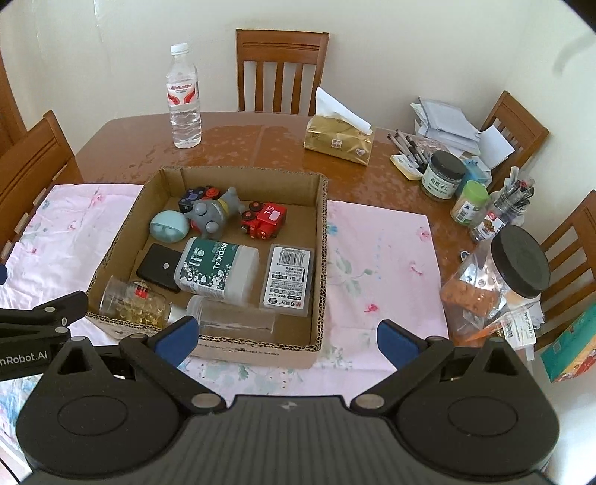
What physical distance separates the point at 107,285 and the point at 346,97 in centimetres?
127.0

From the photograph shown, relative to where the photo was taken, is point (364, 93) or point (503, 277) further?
point (364, 93)

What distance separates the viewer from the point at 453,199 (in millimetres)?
480

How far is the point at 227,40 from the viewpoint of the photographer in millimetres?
922

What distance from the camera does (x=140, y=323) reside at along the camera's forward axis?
252mm

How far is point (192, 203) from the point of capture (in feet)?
1.21

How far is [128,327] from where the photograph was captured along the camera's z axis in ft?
0.75

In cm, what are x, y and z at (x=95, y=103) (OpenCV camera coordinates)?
(-109.4, -86.4, 110.3)

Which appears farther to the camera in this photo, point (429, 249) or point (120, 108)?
point (120, 108)

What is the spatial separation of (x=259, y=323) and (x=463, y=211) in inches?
15.81

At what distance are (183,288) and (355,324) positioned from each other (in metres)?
0.21

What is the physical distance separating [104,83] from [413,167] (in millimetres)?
1529

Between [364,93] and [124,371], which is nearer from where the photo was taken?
[124,371]

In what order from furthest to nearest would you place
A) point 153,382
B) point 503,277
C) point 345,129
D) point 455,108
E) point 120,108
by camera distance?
point 120,108 → point 455,108 → point 345,129 → point 503,277 → point 153,382

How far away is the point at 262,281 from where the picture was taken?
13.37 inches

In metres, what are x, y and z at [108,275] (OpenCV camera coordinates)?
(-0.211, 0.023, 0.275)

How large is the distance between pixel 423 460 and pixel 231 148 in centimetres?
56.6

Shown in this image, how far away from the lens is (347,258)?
381 millimetres

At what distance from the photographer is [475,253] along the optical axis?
11.05 inches

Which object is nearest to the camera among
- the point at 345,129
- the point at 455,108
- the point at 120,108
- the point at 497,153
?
the point at 345,129

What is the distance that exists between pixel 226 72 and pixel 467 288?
49.87 inches

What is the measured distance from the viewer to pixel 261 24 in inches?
34.06

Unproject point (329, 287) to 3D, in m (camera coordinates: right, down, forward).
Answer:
(0.052, 0.041, 0.352)
